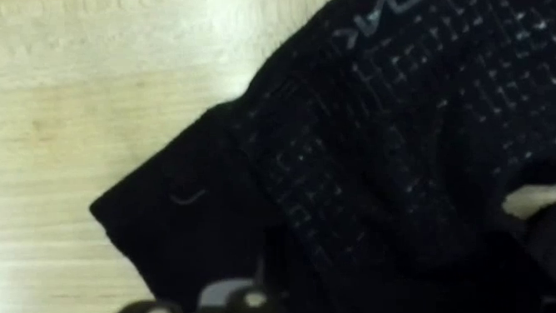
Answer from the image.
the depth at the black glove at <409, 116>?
~16.9cm

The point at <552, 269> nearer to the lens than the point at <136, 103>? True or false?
true

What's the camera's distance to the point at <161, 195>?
~18.7cm

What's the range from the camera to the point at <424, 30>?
~16.5cm

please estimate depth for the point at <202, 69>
~19.7cm

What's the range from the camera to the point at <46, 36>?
~19.9cm

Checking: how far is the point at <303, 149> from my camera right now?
~18.2cm

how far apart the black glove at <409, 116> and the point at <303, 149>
~3.3cm

